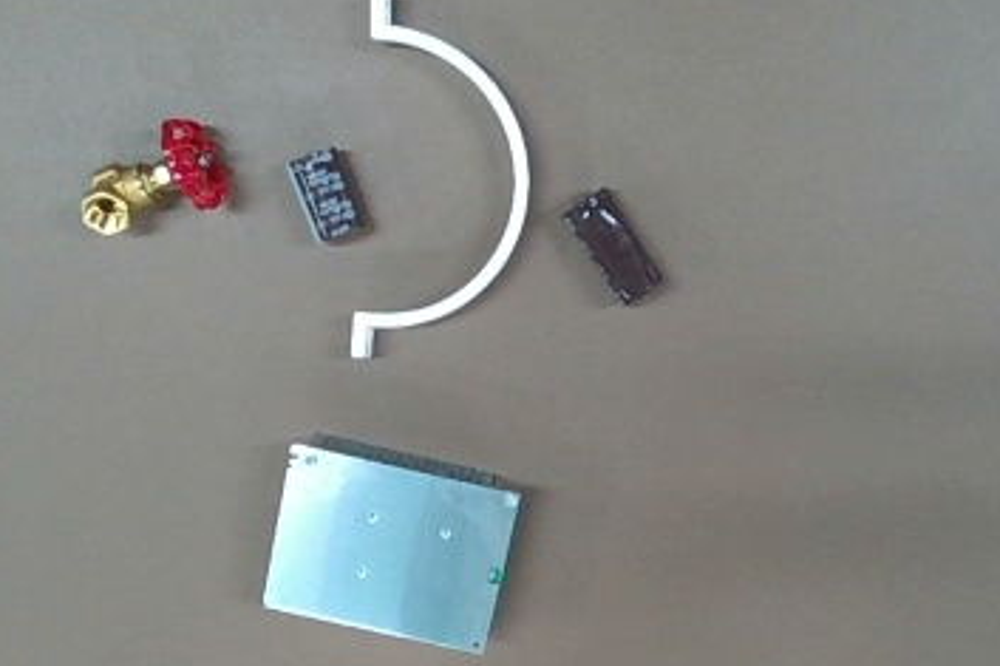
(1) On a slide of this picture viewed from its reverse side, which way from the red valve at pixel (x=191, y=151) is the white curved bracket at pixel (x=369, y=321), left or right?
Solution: left
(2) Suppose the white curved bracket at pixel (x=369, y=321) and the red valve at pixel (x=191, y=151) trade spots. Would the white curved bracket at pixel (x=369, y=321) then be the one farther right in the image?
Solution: no
